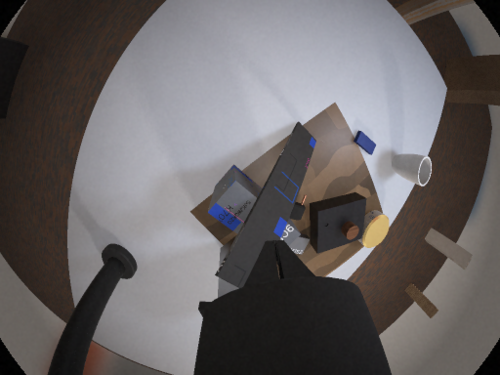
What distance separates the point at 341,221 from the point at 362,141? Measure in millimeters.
155

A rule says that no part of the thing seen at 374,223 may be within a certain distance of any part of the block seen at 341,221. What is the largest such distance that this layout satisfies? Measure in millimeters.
9

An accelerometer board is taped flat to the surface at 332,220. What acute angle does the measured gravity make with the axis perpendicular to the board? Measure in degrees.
2

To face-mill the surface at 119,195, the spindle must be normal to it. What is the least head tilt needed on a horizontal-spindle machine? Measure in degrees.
90

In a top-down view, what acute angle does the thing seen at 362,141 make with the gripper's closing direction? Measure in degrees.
28

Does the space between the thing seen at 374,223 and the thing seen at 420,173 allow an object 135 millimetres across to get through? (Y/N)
N.

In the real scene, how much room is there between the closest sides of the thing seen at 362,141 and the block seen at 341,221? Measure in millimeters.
82

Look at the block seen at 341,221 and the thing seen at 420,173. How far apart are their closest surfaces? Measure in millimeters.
111

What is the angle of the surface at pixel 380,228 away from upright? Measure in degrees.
90

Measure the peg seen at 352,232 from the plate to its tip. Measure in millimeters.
20

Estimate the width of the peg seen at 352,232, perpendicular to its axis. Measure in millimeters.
29

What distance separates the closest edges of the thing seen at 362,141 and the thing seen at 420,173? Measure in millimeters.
71

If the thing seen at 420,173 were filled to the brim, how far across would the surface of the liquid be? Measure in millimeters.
54

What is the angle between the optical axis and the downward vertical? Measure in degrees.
18

